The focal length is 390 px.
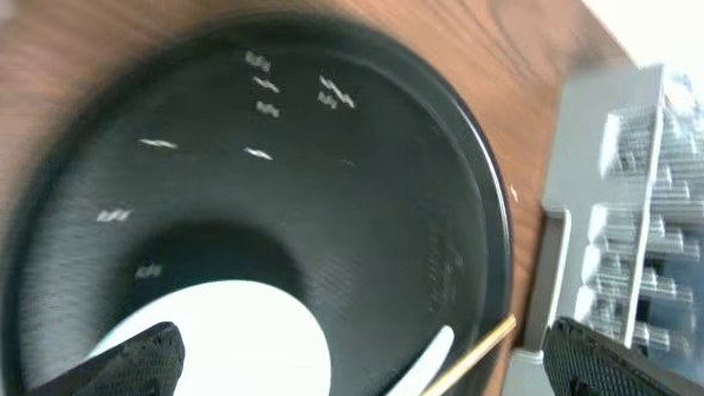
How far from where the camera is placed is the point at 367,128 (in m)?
0.29

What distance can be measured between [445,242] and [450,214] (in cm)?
2.5

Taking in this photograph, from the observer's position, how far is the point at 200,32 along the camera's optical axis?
0.719 feet

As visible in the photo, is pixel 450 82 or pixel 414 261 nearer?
pixel 414 261

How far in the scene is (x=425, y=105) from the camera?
0.31 meters

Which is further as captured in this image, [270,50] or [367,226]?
[367,226]

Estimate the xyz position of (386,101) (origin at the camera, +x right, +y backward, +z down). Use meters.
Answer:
(0.026, -0.294, -0.074)

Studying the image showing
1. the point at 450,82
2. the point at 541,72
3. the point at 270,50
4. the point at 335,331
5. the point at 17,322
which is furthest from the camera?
the point at 541,72

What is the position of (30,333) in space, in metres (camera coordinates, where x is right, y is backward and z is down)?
(-0.154, -0.187, 0.065)

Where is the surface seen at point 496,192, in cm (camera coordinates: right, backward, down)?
(12.9, -34.0, -0.5)

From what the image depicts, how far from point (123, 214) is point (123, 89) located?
2.62 inches

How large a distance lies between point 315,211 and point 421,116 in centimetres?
12.1

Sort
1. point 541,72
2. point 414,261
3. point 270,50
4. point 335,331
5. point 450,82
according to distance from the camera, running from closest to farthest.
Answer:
point 270,50, point 335,331, point 414,261, point 450,82, point 541,72

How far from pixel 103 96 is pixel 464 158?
0.866 ft

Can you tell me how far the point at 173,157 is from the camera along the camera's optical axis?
219mm

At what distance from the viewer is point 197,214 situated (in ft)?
0.74

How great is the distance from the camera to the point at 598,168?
0.37m

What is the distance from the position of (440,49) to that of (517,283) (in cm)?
24.5

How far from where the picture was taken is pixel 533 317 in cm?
38.4

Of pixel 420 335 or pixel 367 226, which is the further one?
pixel 420 335

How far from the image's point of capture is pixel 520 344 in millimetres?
390

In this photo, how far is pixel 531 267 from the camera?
1.321ft

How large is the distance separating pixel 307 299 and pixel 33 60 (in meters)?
0.20
